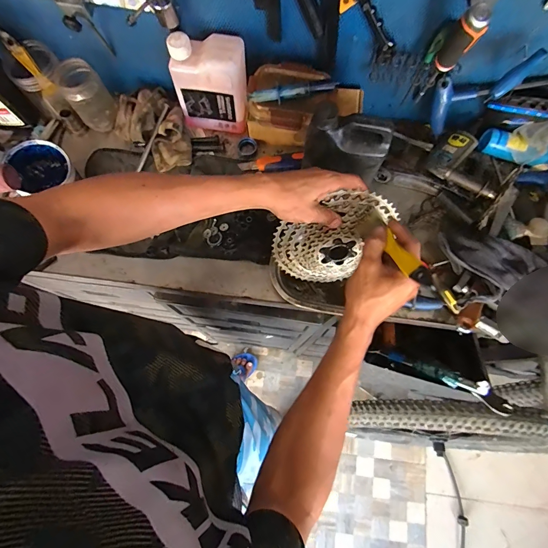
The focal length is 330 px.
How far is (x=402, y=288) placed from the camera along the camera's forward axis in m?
0.399

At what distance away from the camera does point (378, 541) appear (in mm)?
1197

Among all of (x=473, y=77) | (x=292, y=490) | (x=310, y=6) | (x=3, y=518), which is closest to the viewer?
(x=3, y=518)

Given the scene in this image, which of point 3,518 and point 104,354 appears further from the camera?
point 104,354

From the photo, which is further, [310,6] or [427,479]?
[427,479]

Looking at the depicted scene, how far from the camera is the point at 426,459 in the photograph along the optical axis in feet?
4.197

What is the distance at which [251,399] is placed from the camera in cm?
67.1

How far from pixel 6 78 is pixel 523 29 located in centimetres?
86.0

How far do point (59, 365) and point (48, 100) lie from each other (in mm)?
665

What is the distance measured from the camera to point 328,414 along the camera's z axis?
388mm

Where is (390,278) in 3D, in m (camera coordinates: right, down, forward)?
(0.140, 0.005, 0.401)

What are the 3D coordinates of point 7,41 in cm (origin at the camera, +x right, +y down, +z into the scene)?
(-46.6, -40.6, 58.3)

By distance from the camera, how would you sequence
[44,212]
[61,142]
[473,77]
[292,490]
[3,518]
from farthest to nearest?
1. [61,142]
2. [473,77]
3. [292,490]
4. [44,212]
5. [3,518]

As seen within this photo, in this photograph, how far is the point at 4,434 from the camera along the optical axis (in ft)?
0.565

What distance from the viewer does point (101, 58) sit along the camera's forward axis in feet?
2.027

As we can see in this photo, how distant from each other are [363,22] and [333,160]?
8.24 inches

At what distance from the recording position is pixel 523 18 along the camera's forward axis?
0.491 m

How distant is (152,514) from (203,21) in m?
0.637

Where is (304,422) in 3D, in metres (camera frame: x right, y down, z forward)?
(0.036, 0.176, 0.396)

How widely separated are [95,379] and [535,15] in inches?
28.98

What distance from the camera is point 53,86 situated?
625 millimetres

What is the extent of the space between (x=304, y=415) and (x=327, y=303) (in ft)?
0.755

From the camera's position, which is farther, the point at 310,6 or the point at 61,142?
the point at 61,142
